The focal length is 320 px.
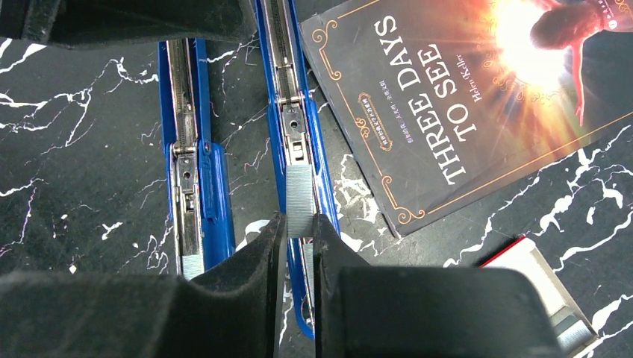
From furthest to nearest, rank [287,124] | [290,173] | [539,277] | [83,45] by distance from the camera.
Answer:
1. [539,277]
2. [287,124]
3. [290,173]
4. [83,45]

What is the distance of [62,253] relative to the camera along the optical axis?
0.674 feet

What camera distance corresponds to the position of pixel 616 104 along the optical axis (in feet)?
0.673

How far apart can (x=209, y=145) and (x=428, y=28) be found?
153 millimetres

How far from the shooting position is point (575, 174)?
0.211 meters

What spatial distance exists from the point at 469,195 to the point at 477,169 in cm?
1.7

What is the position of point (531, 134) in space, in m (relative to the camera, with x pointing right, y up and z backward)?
(0.136, 0.030, -0.203)

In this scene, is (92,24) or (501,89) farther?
(501,89)

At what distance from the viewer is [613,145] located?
0.697ft

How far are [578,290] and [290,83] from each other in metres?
0.224

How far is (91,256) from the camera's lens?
205mm

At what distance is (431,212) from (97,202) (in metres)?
0.213

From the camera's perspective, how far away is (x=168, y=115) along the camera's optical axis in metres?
0.187

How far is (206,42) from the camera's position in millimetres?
214

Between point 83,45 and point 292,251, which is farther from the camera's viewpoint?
point 292,251

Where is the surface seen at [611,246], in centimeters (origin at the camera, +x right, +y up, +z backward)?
(19.2, -4.2, -20.8)

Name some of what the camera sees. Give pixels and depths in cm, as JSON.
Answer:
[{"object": "small red-and-white box", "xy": [549, 291], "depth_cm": 20.4}]

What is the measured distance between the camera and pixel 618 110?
205 millimetres
